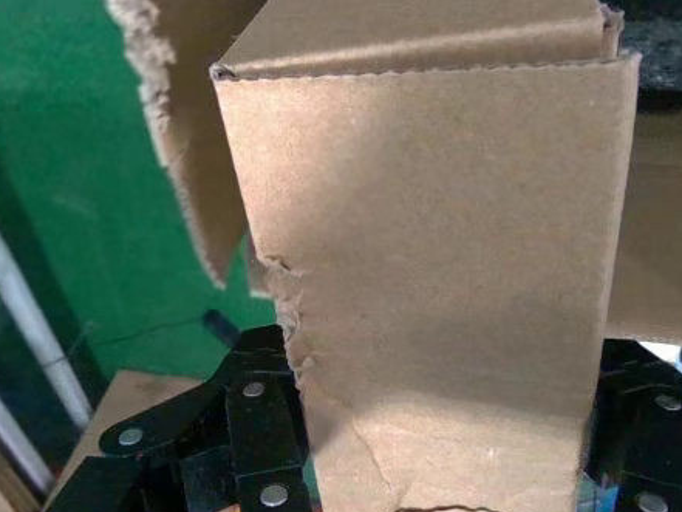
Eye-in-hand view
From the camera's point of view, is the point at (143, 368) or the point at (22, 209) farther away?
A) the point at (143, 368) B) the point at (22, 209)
A
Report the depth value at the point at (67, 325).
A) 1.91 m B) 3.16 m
A
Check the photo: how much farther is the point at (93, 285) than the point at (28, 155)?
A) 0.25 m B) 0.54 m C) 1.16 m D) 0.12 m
A
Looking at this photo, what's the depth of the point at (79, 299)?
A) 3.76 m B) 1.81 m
B
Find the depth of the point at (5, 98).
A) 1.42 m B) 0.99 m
A
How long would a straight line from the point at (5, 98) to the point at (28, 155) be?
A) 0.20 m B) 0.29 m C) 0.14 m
C
